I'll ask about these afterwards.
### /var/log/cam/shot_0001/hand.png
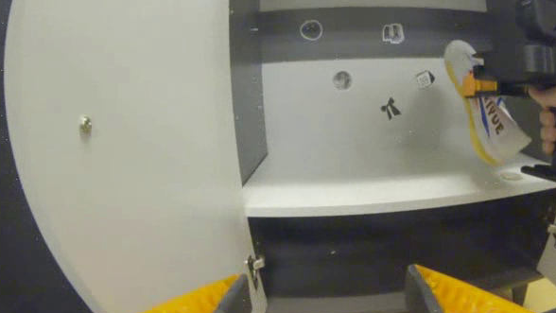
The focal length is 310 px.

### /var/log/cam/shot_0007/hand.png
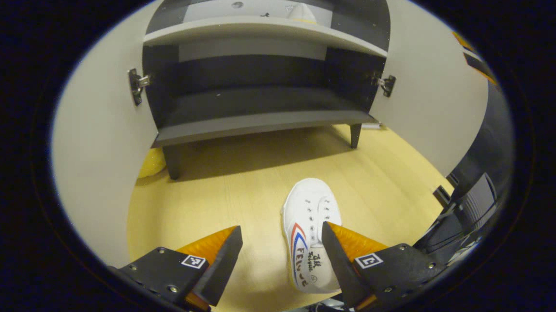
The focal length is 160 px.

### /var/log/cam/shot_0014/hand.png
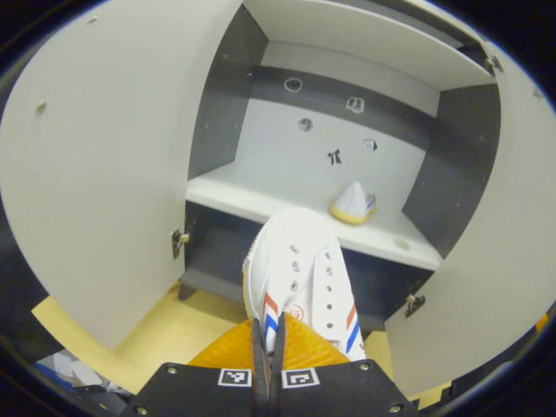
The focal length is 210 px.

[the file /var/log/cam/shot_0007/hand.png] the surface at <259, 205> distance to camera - 26.6 centimetres.
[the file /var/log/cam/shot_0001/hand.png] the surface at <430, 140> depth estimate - 51.6 centimetres.
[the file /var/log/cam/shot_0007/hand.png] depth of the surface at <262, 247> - 20.4 centimetres.
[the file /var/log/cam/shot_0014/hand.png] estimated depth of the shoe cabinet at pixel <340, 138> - 43.7 centimetres.
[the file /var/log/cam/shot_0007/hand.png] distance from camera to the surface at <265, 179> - 31.1 centimetres.
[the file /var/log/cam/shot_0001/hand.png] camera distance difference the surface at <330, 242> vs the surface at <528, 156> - 17.9 centimetres.
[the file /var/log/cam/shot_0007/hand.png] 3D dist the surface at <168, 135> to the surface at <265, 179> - 20.7 centimetres.
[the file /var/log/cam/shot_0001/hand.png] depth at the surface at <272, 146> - 56.3 centimetres.
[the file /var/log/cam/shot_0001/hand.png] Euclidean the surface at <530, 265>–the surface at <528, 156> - 23.5 centimetres.
